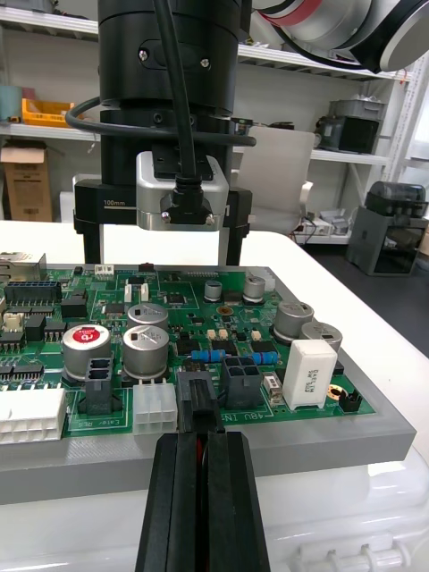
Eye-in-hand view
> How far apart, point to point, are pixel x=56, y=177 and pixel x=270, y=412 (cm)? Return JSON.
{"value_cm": 279.9}
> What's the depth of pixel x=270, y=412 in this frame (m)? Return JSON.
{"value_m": 0.127}
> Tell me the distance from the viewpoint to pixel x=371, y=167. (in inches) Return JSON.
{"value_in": 113.4}
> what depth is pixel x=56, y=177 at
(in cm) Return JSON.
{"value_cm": 254.1}
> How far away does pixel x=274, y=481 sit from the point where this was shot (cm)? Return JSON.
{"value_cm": 12.9}
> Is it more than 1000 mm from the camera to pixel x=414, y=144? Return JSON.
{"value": true}
